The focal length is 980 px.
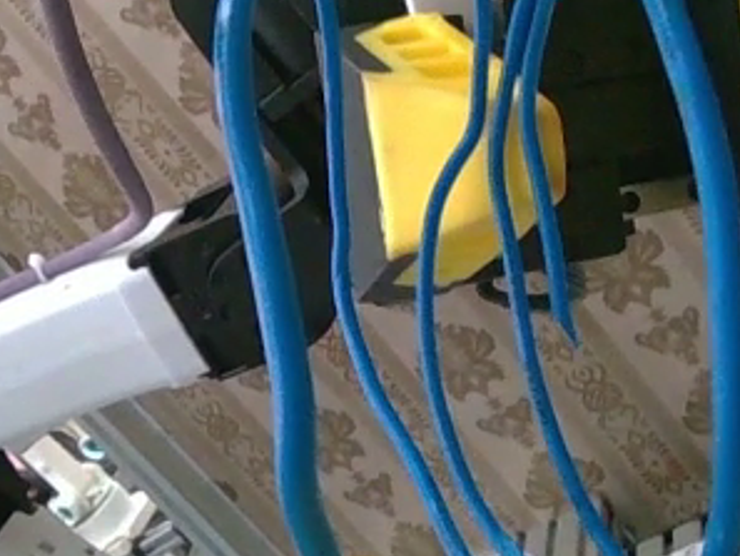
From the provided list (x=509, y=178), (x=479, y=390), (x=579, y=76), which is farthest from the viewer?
(x=479, y=390)

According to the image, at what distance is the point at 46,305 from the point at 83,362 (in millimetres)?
27

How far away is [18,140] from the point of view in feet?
2.426

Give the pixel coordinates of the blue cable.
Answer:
(285, 392)

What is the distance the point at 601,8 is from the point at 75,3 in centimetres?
52.9

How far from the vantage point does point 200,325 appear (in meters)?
0.352

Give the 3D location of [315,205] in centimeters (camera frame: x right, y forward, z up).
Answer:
(-1.8, 32.1, 2.4)

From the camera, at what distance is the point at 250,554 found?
2.794 ft

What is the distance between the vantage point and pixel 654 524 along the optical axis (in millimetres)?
771

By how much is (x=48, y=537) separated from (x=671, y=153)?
1.155ft

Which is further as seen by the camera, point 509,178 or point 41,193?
point 41,193

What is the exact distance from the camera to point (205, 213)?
368 millimetres

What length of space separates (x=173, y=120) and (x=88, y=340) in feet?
1.192

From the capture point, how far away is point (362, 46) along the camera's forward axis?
190mm

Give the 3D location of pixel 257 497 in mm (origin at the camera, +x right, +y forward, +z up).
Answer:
(-98, 844, -189)

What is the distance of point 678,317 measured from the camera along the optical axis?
686 mm

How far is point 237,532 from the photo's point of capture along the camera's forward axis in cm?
84.7

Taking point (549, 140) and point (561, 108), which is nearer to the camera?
point (549, 140)
